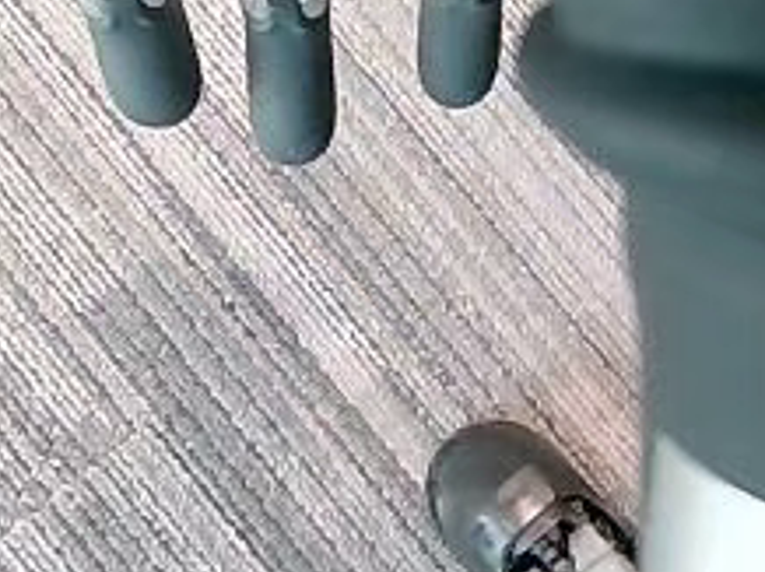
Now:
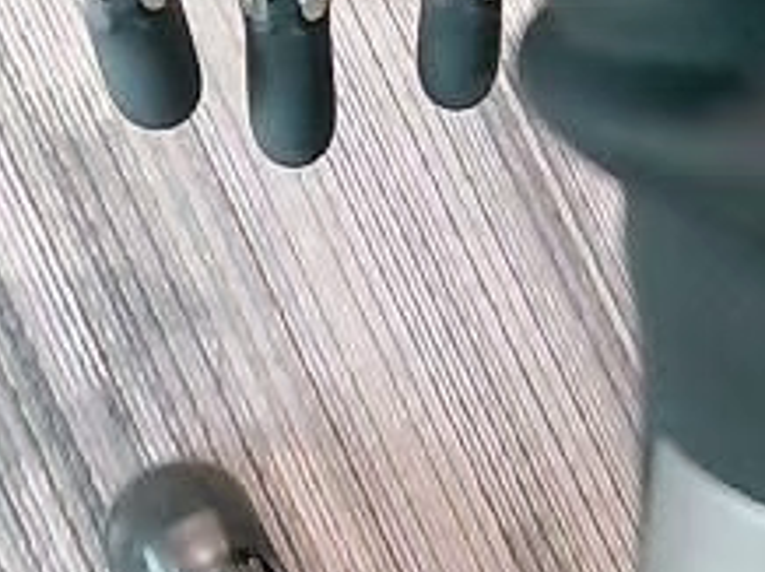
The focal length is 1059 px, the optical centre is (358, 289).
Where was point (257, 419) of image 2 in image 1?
[530, 367]
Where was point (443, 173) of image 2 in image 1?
hidden
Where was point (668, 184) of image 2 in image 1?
on the gripper
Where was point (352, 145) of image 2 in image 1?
hidden
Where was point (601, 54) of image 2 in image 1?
on the gripper
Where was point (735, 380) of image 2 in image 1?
on the gripper
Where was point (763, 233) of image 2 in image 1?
on the gripper
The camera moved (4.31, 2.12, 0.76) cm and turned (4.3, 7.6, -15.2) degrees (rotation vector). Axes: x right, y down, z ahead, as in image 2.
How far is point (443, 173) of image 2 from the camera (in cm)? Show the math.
In image 1: hidden, so can't triangulate
Depth by eye ≈ 44.6 cm
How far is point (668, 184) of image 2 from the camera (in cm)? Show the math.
In image 1: it moves with the camera, so can't triangulate
Depth by eye ≈ 5.8 cm
